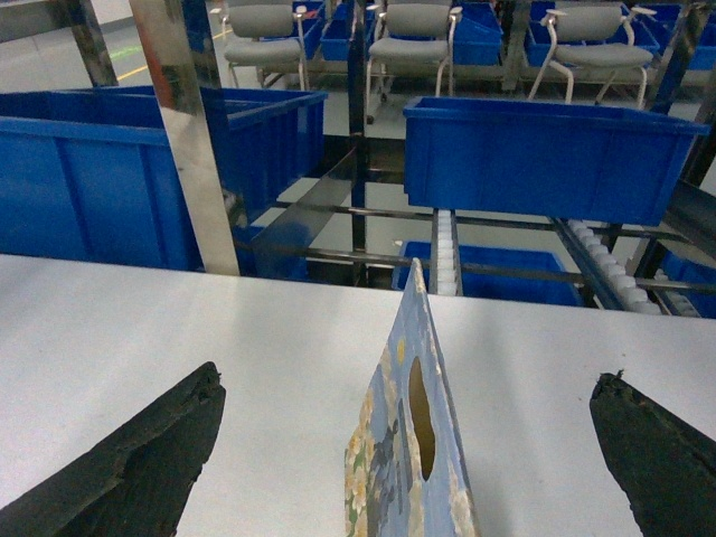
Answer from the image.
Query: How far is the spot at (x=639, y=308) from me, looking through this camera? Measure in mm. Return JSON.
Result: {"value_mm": 516}
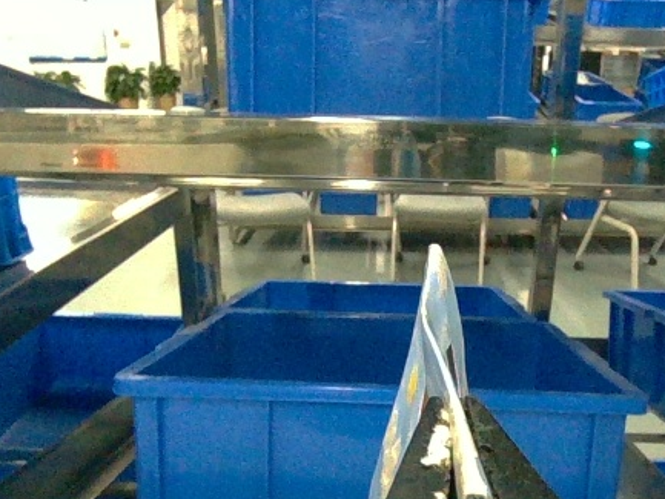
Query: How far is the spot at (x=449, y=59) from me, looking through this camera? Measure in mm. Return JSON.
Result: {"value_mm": 671}
